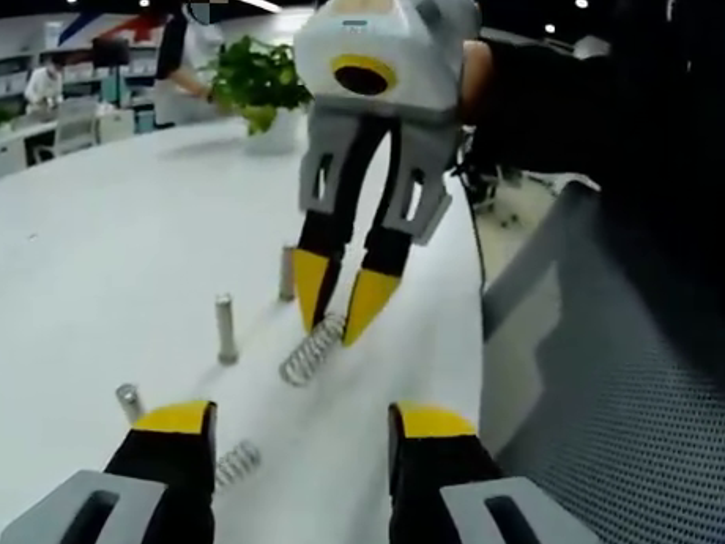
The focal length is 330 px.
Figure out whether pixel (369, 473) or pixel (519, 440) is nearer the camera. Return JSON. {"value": "pixel (369, 473)"}
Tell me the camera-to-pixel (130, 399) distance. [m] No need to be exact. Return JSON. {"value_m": 0.13}
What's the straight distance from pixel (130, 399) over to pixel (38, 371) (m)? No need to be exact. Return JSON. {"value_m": 0.14}
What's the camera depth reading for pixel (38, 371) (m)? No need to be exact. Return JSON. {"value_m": 0.16}
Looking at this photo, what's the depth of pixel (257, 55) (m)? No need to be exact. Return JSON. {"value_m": 0.67}
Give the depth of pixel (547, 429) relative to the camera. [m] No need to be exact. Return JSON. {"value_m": 0.19}
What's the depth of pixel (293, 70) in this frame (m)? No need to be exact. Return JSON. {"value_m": 0.70}
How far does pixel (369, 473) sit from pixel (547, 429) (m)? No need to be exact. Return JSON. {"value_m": 0.13}
